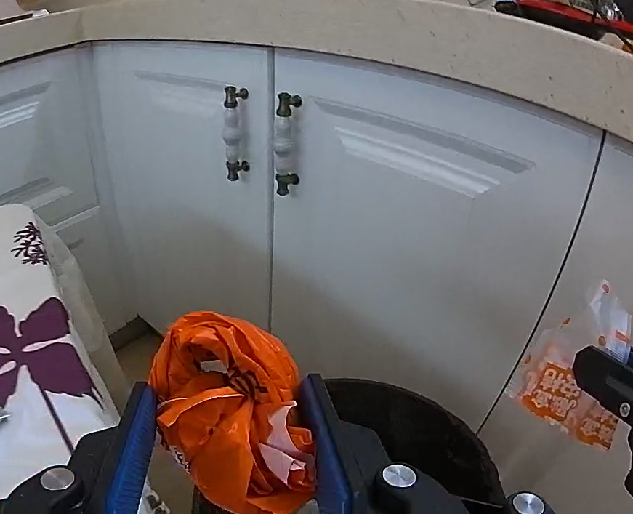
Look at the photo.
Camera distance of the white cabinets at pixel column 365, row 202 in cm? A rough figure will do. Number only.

47

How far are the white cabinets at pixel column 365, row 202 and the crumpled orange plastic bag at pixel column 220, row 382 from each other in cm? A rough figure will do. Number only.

38

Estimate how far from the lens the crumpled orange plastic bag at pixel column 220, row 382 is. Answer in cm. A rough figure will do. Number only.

11

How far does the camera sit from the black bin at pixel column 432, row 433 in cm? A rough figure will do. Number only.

42

